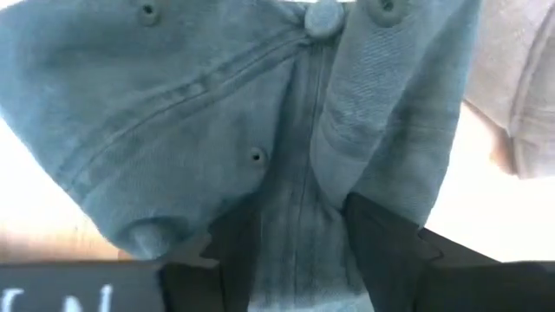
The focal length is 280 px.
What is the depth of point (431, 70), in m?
0.09
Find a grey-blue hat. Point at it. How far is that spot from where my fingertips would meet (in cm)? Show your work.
Where the fingertips would meet: pixel (305, 208), depth: about 11.0 cm
Grey-blue hat: pixel (243, 131), depth: about 9.9 cm
Forward = object depth - fingertip depth = 9.9 - 11.0 = -1.1 cm
Right of the fingertips: about -2.3 cm
Down from the fingertips: about -2.9 cm
Straight-line distance = sqrt(forward^2 + right^2 + down^2) = sqrt((-1.1)^2 + (-2.3)^2 + (-2.9)^2) = 3.9 cm
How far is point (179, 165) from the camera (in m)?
0.09
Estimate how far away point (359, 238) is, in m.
0.09
